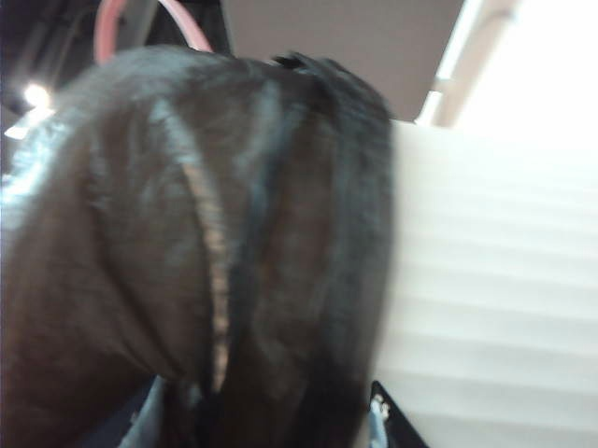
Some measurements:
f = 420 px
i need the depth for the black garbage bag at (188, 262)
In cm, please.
9.7
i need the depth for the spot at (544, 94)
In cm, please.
37.4
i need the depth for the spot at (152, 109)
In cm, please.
11.2
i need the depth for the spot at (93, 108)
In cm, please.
11.0
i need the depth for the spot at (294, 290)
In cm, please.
9.8
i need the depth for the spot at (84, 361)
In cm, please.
9.1
